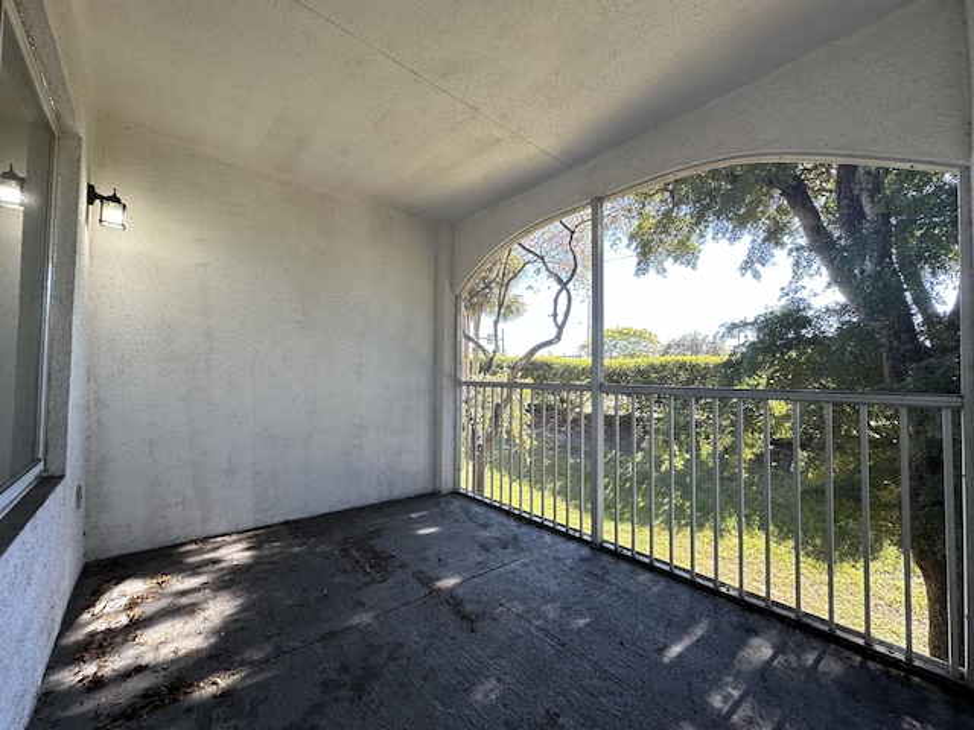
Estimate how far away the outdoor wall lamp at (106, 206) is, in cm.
225.6
